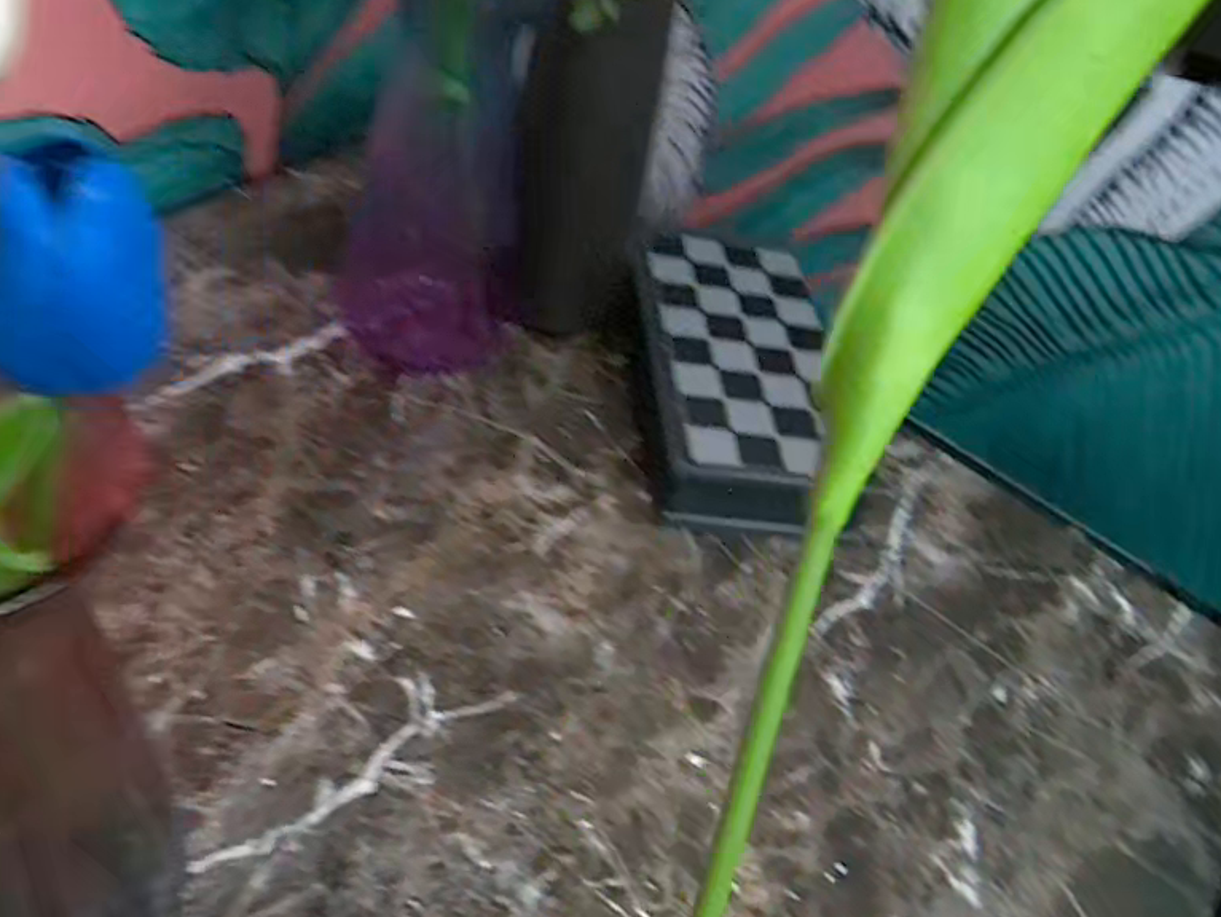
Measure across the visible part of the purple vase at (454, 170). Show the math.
Physical size ≈ 7.9 cm
Edges: (369, 157), (514, 180)
Size in pixels = √((514 - 369)² + (180 - 157)²) = 147 px
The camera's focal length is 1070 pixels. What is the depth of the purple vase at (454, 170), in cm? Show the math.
Depth = focal length · physical size / size in pixels = 1070 · 7.9 / 147 = 57.5 cm
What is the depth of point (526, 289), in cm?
68.4
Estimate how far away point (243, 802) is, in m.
0.45
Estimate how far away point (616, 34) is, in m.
0.58
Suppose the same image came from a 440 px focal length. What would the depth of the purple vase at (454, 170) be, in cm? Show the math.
Depth = focal length · physical size / size in pixels = 440 · 7.9 / 147 = 23.6 cm
